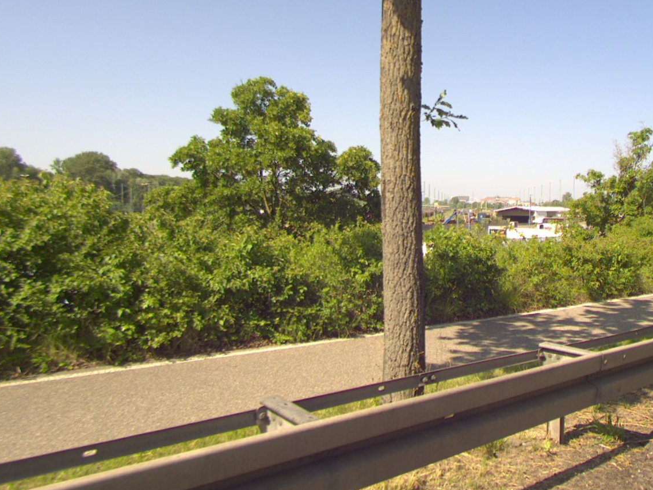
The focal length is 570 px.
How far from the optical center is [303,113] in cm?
1488

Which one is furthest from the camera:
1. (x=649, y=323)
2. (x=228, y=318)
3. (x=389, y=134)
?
(x=649, y=323)

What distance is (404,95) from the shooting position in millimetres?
3383

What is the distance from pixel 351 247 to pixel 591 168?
1559 centimetres

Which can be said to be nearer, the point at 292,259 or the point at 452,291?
the point at 292,259

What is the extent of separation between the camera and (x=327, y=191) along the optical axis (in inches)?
536

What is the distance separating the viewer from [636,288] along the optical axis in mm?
11765

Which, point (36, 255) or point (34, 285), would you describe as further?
point (36, 255)

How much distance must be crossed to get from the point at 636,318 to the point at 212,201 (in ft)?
27.7

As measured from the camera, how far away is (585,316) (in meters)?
8.68

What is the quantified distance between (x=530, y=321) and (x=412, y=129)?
5694 mm

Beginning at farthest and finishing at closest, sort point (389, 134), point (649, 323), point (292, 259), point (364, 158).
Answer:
1. point (364, 158)
2. point (649, 323)
3. point (292, 259)
4. point (389, 134)

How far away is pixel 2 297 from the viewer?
538cm

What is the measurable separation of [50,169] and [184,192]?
23.1 feet

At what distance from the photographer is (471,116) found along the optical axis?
318cm

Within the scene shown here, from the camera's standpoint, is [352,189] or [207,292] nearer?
[207,292]

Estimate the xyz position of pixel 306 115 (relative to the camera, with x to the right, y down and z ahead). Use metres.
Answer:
(-0.50, -3.27, 15.06)

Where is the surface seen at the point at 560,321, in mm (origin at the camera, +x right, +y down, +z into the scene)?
(3514, 1106, 8268)

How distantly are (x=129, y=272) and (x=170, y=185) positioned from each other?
8.36m

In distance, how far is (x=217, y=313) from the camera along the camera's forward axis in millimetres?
6176

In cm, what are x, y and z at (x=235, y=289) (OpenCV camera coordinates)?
(-100, 48, 650)

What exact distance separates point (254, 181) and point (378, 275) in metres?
5.59

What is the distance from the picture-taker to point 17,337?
5119 mm
